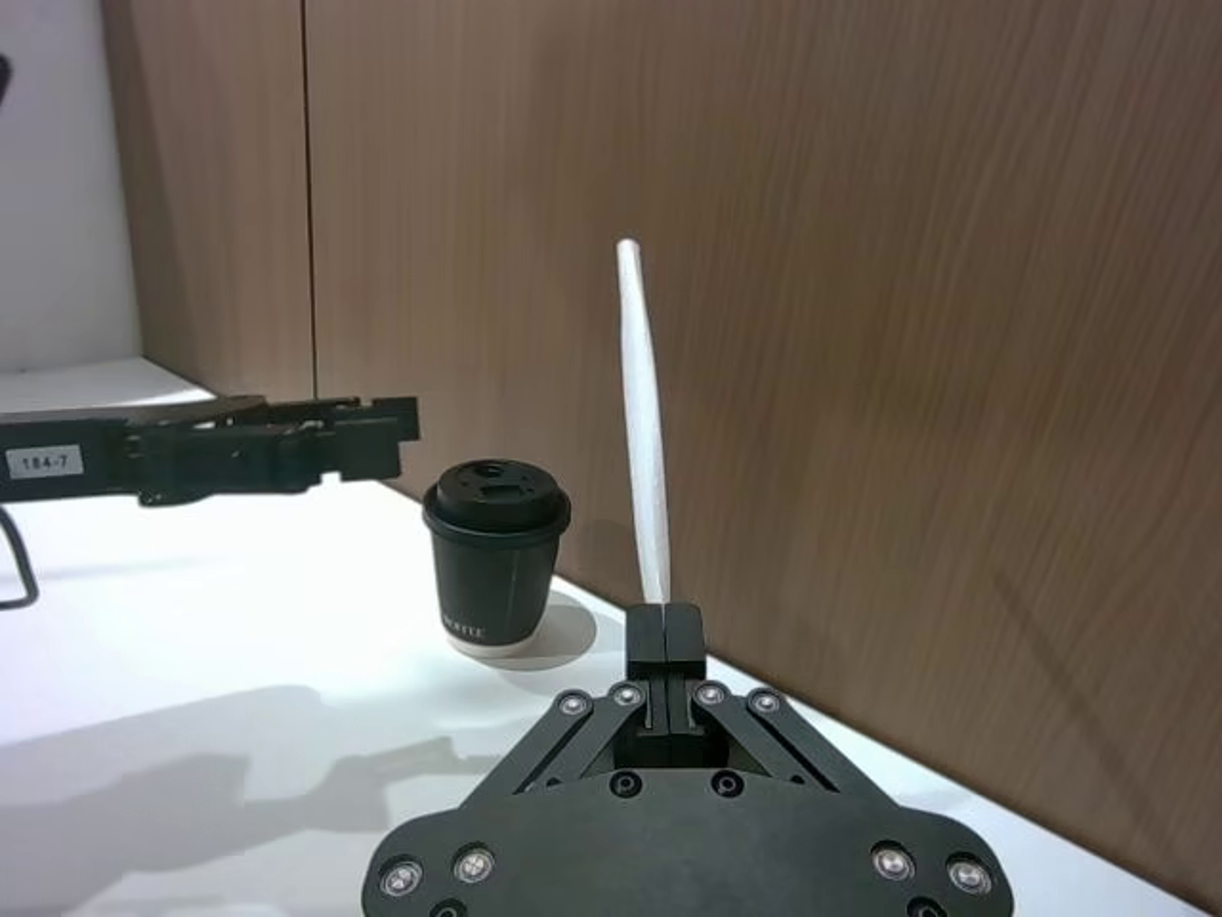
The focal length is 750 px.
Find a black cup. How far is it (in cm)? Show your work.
Position in the image: (499, 514)
Opposite edges: (497, 459), (497, 654)
Apparent span = 654 − 459 = 195 px
Actual span ≈ 12.0 cm
Distance = focal length × actual span / apparent span = 750 × 12.0 / 195 = 46.2 cm
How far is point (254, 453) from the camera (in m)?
0.229
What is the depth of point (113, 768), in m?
0.359
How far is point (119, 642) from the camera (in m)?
0.440
